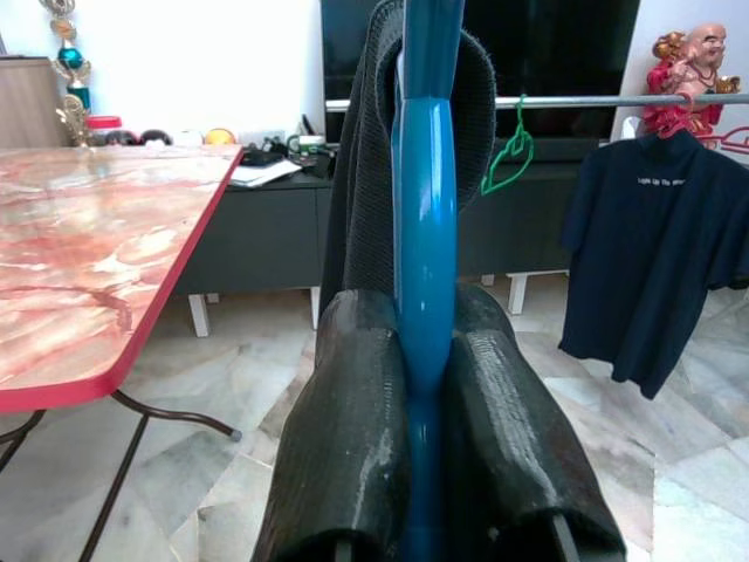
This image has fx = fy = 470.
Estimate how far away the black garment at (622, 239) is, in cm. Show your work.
Real span ≈ 35.5 cm
Edge pixels: (570, 209), (708, 288)
Apparent span = sqrt((708 - 570)^2 + (288 - 209)^2) = 159 px
Depth = focal length * real span / apparent span = 470 * 35.5 / 159 = 104.9 cm
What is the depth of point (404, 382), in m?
0.068
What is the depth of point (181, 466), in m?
1.077
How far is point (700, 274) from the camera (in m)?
1.000
